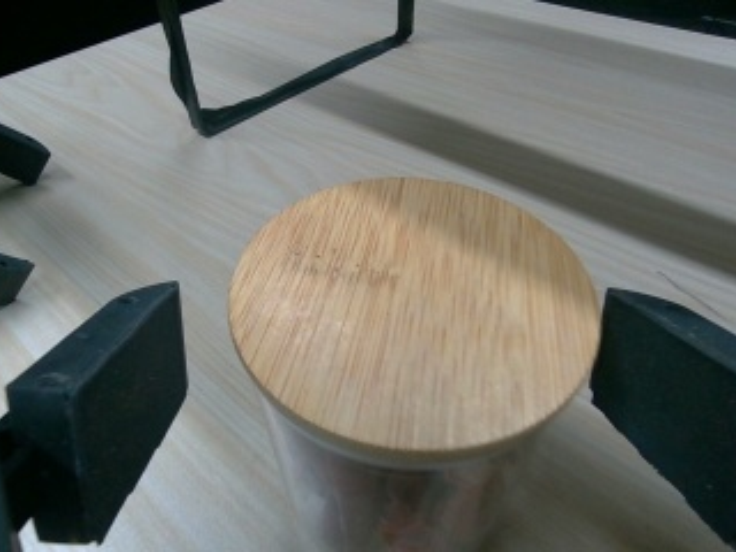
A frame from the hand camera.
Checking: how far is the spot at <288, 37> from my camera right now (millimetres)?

Measured from the camera, the spot at <288, 37> is 412 millimetres away.

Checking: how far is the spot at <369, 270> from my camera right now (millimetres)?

Measured from the camera, the spot at <369, 270> is 95 millimetres away.

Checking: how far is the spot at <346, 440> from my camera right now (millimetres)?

Measured from the camera, the spot at <346, 440> is 73 millimetres away.

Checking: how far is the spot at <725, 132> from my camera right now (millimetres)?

Measured from the camera, the spot at <725, 132> is 300 millimetres away.

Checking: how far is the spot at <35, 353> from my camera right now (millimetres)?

Measured from the camera, the spot at <35, 353> is 185 millimetres away.

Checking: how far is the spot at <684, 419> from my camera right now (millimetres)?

Measured from the camera, the spot at <684, 419> is 76 millimetres away.

